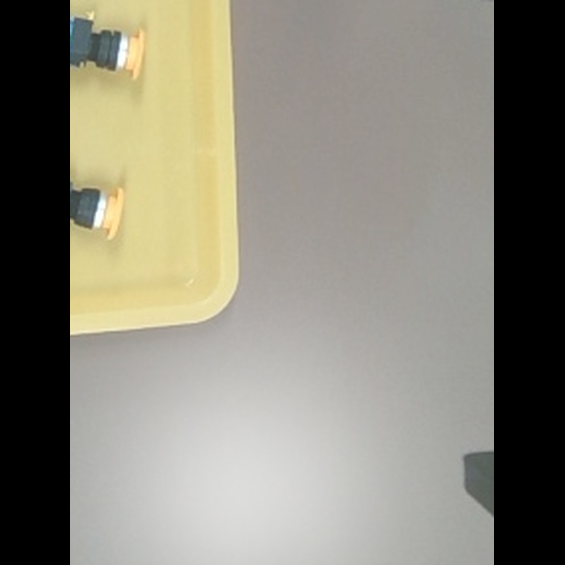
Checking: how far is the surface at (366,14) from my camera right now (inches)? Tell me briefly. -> Estimated at 24.1 inches.
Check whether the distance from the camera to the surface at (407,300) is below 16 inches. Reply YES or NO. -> NO
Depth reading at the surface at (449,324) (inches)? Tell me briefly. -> 26.8 inches.
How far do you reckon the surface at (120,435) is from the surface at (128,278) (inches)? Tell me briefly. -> They're about 4.7 inches apart.
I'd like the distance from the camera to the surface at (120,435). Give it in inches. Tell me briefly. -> 23.5 inches from the camera.
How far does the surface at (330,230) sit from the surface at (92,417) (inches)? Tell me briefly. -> That's roughly 9.3 inches.
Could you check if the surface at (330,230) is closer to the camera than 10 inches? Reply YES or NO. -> NO
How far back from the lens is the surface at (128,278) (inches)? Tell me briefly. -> The surface at (128,278) sits about 22.8 inches away.
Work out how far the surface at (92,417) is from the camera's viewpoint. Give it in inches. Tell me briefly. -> It's 23.1 inches away.
